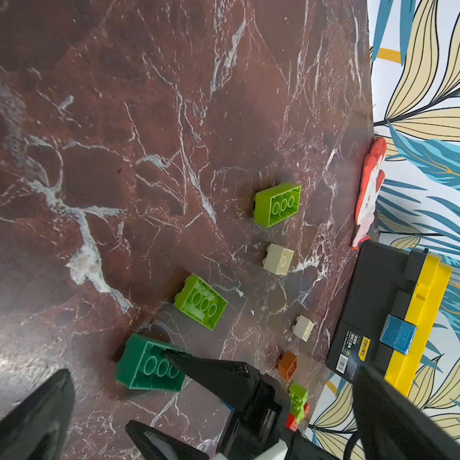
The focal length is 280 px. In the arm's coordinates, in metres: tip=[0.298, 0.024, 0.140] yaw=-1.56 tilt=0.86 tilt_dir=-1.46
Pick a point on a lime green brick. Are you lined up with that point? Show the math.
Lime green brick: pixel (277, 200)
Spot straight below the gripper: (57, 253)
Offset right in the image ≈ 0.217 m
Offset up in the image ≈ -0.021 m, after correcting for the viewing angle (in raw pixels, the point is above the landing spot)
Image right, in the arm's axes = (cos(yaw), sin(yaw)) = (cos(-1.56), sin(-1.56)) = (0.011, -1.000)
Image up, in the arm's axes = (-sin(yaw), cos(yaw)) = (1.000, 0.011)
Move = offset right × image right + offset up × image up = 0.217 × (0.011, -1.000) + (-0.021) × (1.000, 0.011) = (-0.019, -0.217) m
Target = tip + move = (0.298, 0.024) + (-0.019, -0.217) = (0.279, -0.193) m
Distance to move = √((-0.019)² + (-0.217)²) = 0.218 m
Lined up (within 0.02 m)? 0.218 ≥ 0.02, so no
